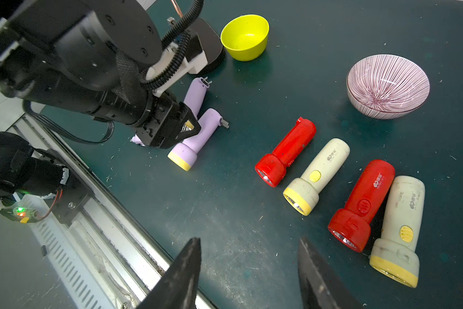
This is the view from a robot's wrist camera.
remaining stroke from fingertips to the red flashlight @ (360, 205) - 12.3 centimeters
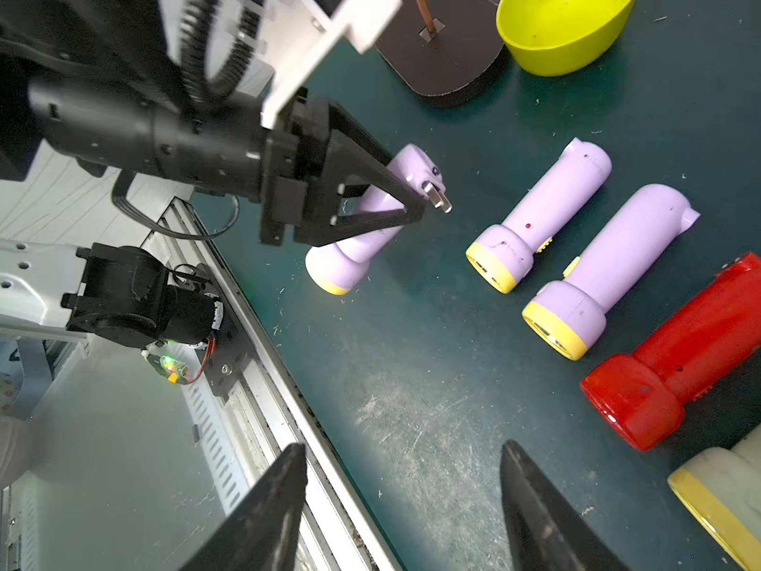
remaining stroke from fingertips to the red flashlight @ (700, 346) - 8.3 centimeters
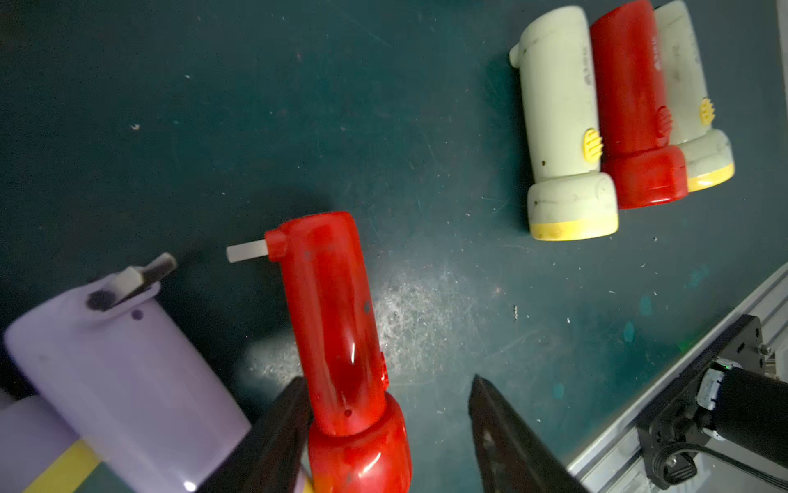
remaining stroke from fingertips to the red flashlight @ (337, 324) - 1.5 centimeters
